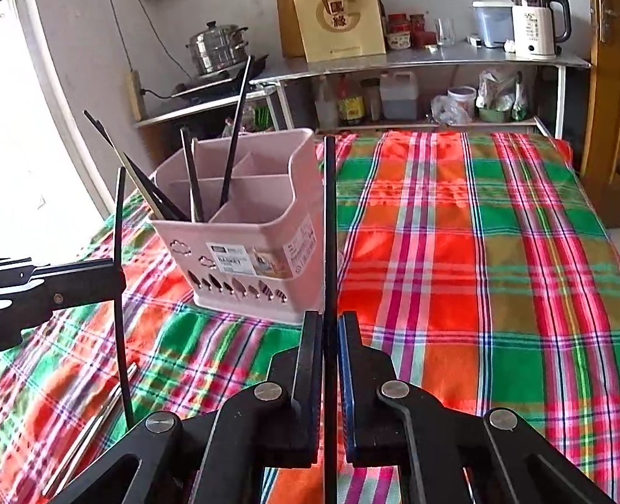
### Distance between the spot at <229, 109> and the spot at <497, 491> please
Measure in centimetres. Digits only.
155.2

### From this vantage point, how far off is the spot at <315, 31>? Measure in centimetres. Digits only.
113.2

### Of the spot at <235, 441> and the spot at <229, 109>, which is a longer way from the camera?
spot at <229, 109>

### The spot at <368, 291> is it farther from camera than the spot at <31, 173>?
no

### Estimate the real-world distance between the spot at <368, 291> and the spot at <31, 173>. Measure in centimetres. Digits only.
424.2

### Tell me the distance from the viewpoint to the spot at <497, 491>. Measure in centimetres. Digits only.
4.9

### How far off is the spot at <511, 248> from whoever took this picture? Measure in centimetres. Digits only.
30.5

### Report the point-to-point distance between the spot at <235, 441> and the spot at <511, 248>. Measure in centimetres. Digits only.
32.6

